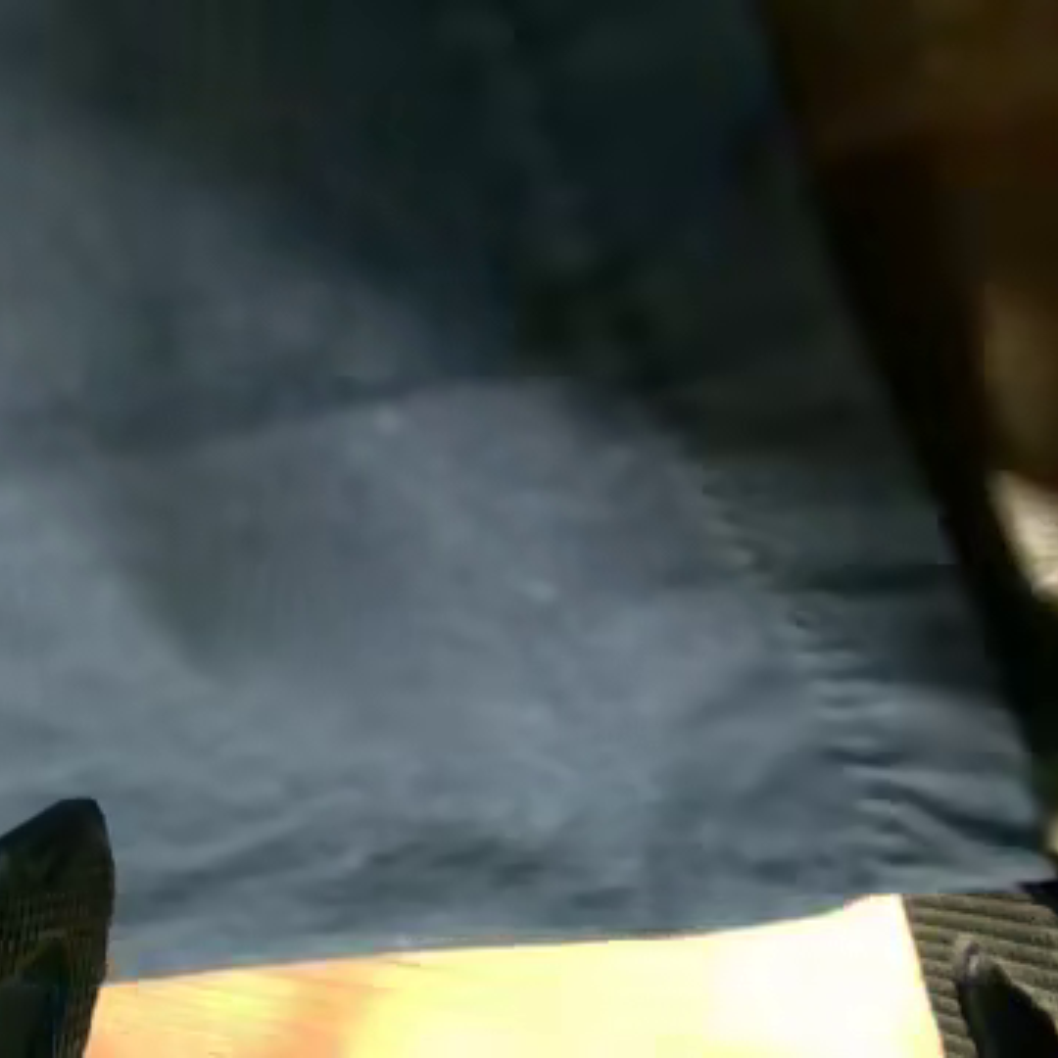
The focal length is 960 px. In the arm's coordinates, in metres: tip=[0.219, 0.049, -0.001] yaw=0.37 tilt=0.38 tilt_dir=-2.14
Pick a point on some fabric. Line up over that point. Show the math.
Fabric: at (242, 456)
Going straight down, the gripper lands at: (535, 790)
Offset right in the image ≈ -0.033 m
Offset up in the image ≈ 0.034 m
Image right, in the arm's axes = (cos(yaw), sin(yaw)) = (cos(0.37), sin(0.37)) = (0.932, 0.362)
Image up, in the arm's axes = (-sin(yaw), cos(yaw)) = (-0.362, 0.932)
Move = offset right · image right + offset up · image up = -0.033 · (0.932, 0.362) + 0.034 · (-0.362, 0.932) = (-0.043, 0.020) m
Target = tip + move = (0.219, 0.049) + (-0.043, 0.020) = (0.176, 0.069) m
Distance to move = √((-0.043)² + 0.020²) = 0.047 m
Lined up already (within 0.02 m)? 0.047 ≥ 0.02, so no
